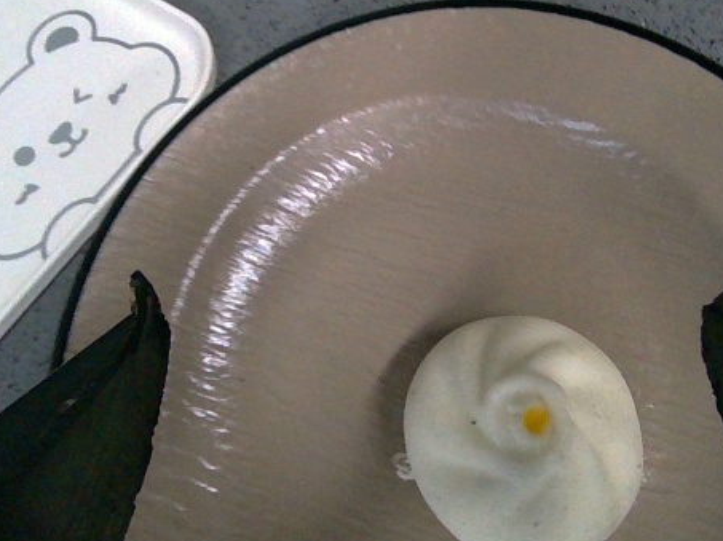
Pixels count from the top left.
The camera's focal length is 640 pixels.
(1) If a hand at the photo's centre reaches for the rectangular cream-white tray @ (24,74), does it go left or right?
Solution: left
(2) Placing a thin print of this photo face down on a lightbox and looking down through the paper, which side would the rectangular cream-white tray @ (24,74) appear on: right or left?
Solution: right
